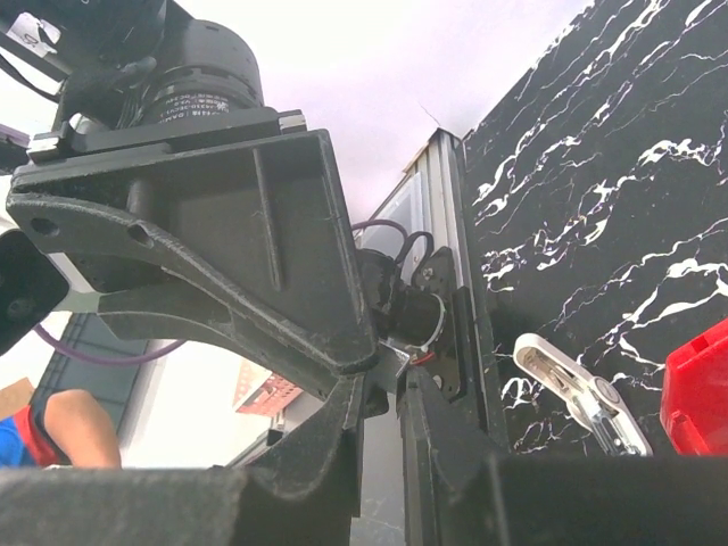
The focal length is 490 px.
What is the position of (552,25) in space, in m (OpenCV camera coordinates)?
(0.221, -0.290, 0.564)

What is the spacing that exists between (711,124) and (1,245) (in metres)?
0.423

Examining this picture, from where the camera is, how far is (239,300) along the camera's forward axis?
14.8 centimetres

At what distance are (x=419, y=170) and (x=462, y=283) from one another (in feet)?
0.881

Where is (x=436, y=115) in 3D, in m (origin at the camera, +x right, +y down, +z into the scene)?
(0.105, -0.226, 0.705)

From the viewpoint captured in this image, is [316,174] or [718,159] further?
[718,159]

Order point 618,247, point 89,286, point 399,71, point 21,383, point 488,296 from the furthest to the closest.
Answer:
point 21,383, point 399,71, point 488,296, point 618,247, point 89,286

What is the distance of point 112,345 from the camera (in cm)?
226.6

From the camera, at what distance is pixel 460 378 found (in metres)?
0.487

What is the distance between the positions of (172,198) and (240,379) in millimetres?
835

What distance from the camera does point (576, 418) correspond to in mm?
331

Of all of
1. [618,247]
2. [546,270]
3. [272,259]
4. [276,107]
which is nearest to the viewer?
[272,259]

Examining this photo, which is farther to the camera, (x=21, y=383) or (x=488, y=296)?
(x=21, y=383)

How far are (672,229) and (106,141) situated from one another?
349 millimetres

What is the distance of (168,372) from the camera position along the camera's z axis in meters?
2.048

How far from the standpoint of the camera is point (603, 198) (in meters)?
0.405

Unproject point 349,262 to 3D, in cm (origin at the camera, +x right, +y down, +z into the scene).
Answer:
(-0.4, -0.3, 14.8)

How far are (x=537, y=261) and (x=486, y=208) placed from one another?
0.419 feet

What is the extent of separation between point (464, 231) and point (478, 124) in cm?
16.3

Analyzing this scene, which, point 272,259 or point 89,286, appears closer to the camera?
point 272,259

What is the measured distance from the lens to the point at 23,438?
99.4 centimetres

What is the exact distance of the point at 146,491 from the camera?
0.039 m

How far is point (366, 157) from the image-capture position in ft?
2.520
